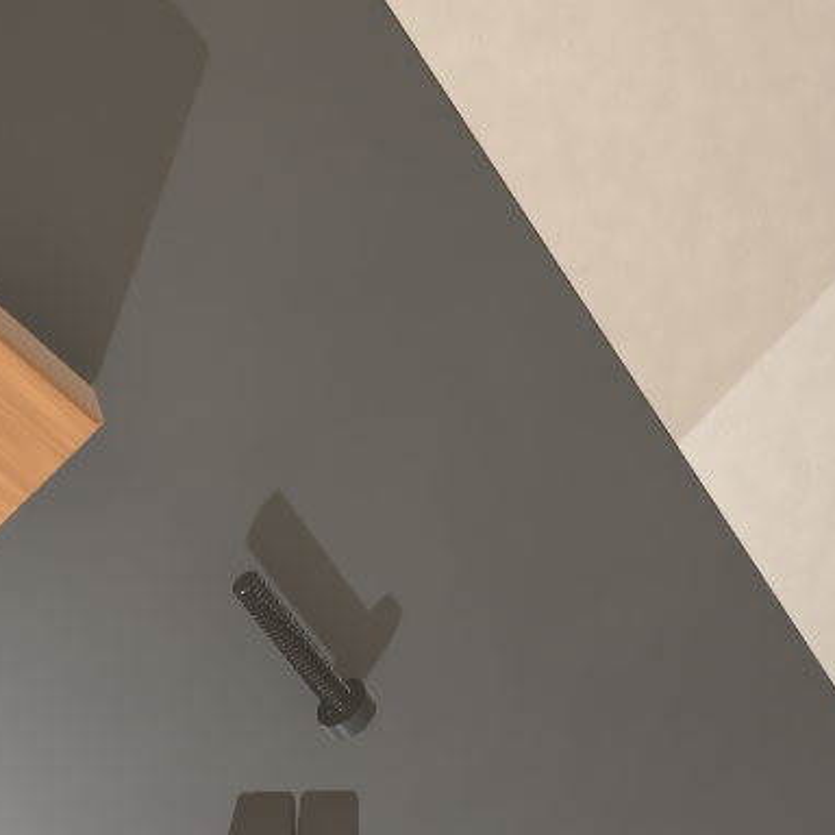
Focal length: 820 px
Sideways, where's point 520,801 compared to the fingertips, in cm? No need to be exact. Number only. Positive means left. -8
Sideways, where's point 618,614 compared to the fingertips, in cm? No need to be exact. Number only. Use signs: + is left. -11
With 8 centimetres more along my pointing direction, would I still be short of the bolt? yes
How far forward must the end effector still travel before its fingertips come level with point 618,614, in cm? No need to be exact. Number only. 19
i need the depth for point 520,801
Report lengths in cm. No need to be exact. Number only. 33
